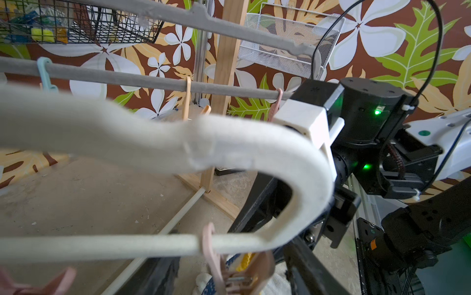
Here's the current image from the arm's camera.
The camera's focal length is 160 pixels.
In this picture, how far from the camera is the pink clip at (213, 258)?
1: 0.025 metres 2: 0.042 metres 3: 0.071 metres
3
How far should you strafe to line up with the pink clip at (213, 258)?
Left by 0.009 metres
